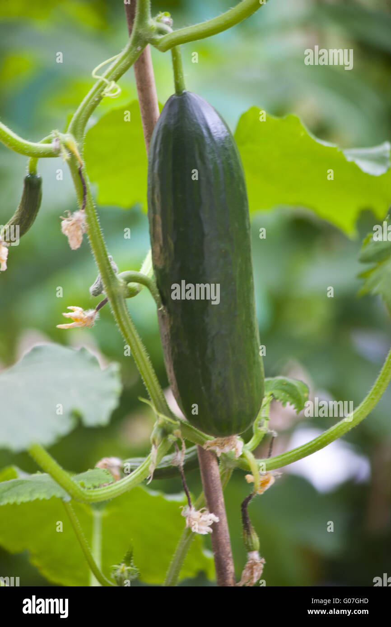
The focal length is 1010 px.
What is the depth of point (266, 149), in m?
0.644
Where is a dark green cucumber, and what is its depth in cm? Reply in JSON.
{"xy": [203, 260], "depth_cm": 49.6}
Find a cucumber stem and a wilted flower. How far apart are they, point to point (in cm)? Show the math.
Cucumber stem: pixel (178, 70), depth ~ 50.5 cm
Wilted flower: pixel (79, 318), depth ~ 48.9 cm
Difference in the image plane ~ 13.3 cm
Depth difference = 50.5 - 48.9 = 1.6 cm
Distance = sqrt(difference in the image plane**2 + depth difference**2) = sqrt(13.3**2 + 1.6**2) = 13.4 cm
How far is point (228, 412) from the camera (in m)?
0.505
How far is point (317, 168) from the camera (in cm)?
65.4
